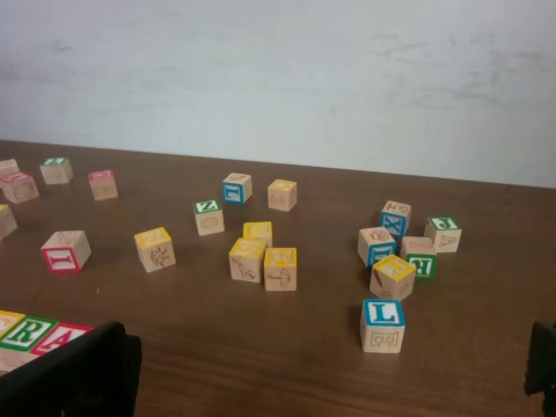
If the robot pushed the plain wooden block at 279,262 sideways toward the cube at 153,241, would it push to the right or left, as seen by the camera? left
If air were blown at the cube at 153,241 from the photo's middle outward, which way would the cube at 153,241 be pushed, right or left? left
